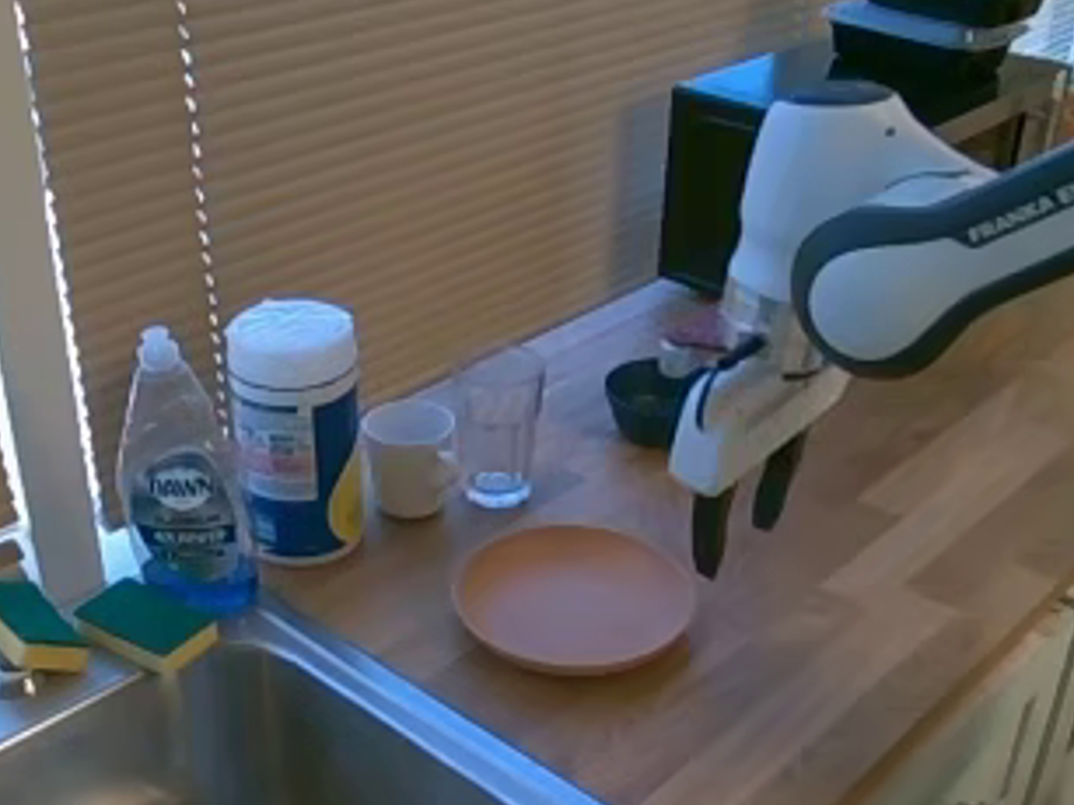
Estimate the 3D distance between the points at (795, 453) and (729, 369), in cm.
16.6
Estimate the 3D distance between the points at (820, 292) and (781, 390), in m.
0.184
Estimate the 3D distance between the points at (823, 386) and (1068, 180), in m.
0.325
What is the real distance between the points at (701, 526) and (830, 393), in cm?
14.3
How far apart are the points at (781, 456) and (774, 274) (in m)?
0.192
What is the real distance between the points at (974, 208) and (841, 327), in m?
0.095
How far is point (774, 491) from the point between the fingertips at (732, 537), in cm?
4.9
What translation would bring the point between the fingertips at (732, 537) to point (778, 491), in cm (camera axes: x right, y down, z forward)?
3.6, -3.4, 0.6
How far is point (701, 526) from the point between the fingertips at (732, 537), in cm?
6.4
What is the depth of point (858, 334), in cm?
78.7
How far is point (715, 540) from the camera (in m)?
1.007
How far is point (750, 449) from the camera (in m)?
0.964
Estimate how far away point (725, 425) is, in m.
0.916
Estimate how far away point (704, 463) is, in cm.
92.7
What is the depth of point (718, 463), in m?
0.932
